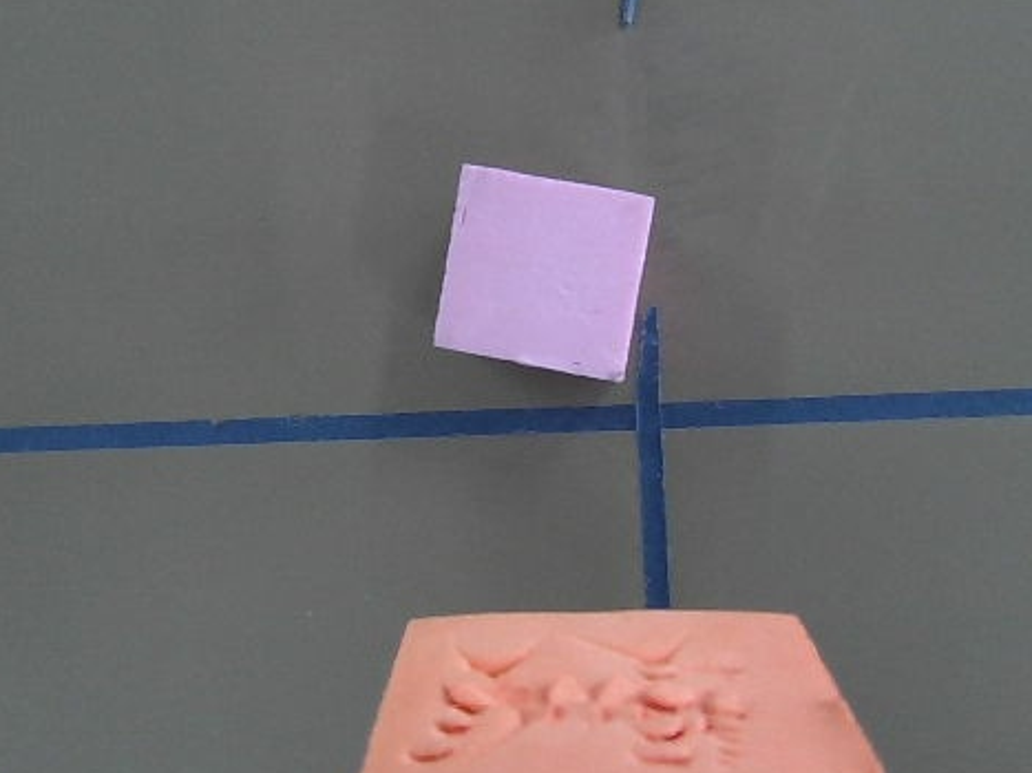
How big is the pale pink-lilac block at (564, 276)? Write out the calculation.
Actual size: about 6.2 cm
Opposite edges: (447, 257), (636, 288)
Size in the image = sqrt((636 - 447)^2 + (288 - 257)^2) = 192 px
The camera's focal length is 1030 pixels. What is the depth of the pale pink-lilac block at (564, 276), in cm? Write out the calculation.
Depth = focal length * actual size / size in the image = 1030 * 6.2 / 192 = 33.3 cm
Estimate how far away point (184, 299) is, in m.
0.394
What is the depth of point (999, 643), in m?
0.383
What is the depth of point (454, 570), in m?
0.392
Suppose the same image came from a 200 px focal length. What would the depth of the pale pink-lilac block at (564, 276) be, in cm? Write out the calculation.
Depth = focal length * actual size / size in the image = 200 * 6.2 / 192 = 6.5 cm
